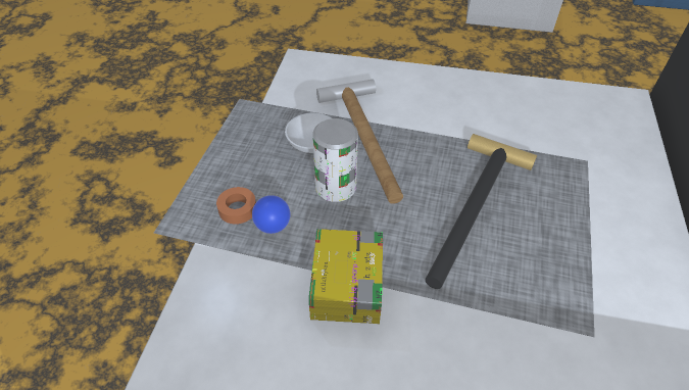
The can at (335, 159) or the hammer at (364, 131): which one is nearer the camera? can
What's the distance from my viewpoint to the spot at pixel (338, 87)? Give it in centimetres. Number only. 100.1
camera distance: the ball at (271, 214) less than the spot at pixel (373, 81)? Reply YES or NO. YES
